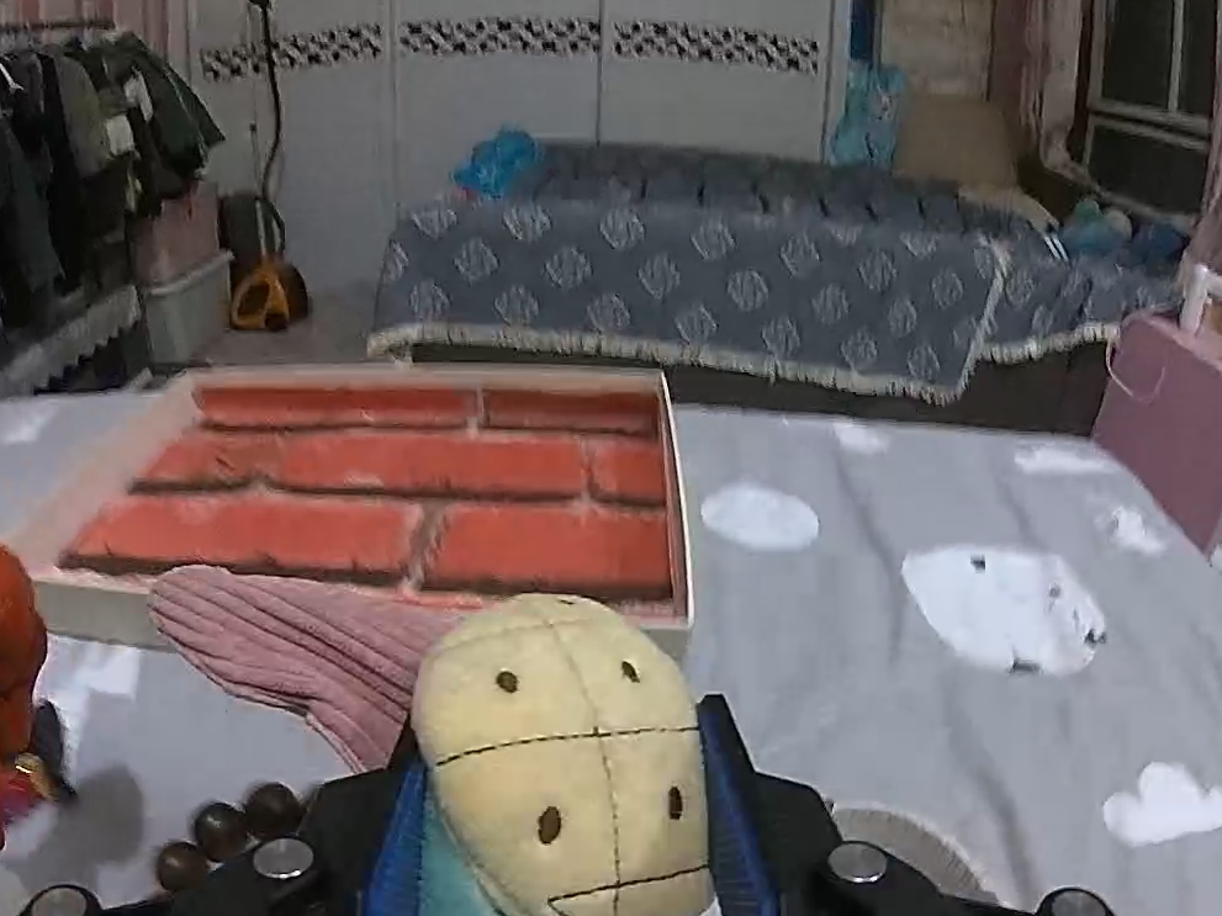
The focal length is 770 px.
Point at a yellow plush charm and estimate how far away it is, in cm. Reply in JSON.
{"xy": [557, 723], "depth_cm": 10.5}
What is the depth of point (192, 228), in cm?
261.9
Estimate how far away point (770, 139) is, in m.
2.996
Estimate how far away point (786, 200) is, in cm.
241.0
